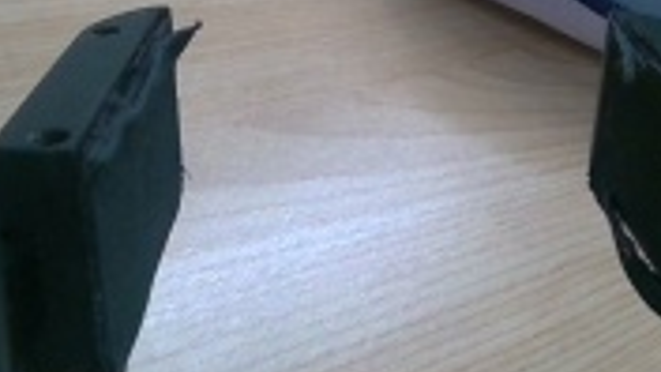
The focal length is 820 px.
Is the surface at (629, 223) nearer to the point the photo was taken from than the surface at (553, 50)? Yes
Tell me which of the surface at (73, 358) and the surface at (264, 133) is more distant from the lens. Answer in a sentence. Of the pair the surface at (73, 358) and the surface at (264, 133), the one farther out is the surface at (264, 133).
Say the depth of the surface at (523, 39). [cm] No need to be exact. Answer in a sentence. The distance from the camera to the surface at (523, 39) is 24 centimetres.
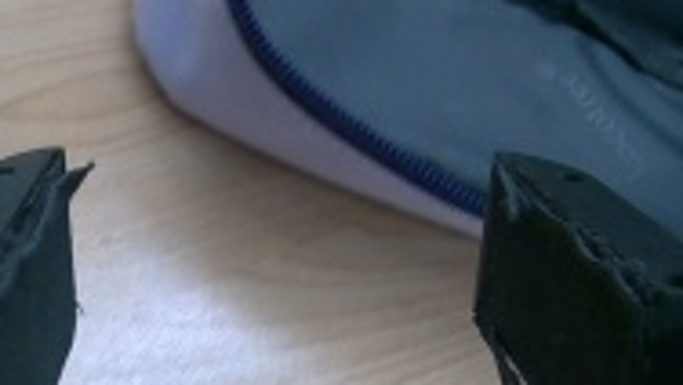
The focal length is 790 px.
Is the surface at (441, 114) nearer to the point the photo was taken from than the surface at (593, 212)? No
Tell me which of the surface at (328, 201) and the surface at (158, 361) is more distant from the lens. Answer in a sentence. Of the pair the surface at (328, 201) and the surface at (158, 361), the one farther out is the surface at (328, 201).
Say the depth of the surface at (56, 74). [cm] No need to be exact. Answer in a sentence. The distance from the camera to the surface at (56, 74) is 18 centimetres.
